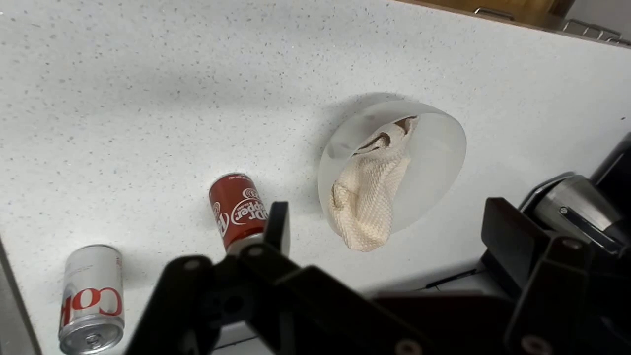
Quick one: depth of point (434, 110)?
398mm
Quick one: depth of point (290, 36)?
364mm
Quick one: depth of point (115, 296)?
383mm
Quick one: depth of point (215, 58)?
346mm
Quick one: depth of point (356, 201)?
463mm
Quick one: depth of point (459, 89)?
517mm
